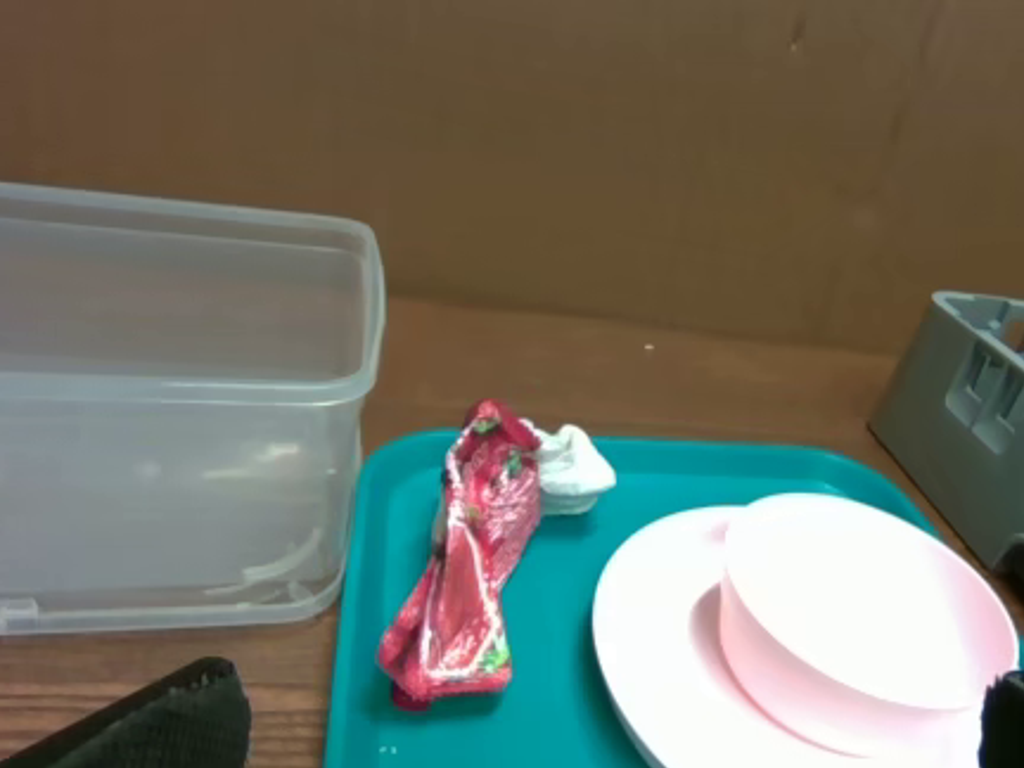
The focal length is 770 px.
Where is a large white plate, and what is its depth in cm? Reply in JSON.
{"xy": [676, 641], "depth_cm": 32.1}
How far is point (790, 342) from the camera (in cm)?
66.9
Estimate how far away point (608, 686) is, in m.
0.281
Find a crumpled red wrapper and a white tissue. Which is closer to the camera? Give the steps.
Crumpled red wrapper: pixel (463, 581), depth ≈ 30.1 cm
White tissue: pixel (572, 465), depth ≈ 37.0 cm
Compare the depths: 30.1 < 37.0
Closer to the camera: crumpled red wrapper
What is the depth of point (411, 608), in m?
0.284
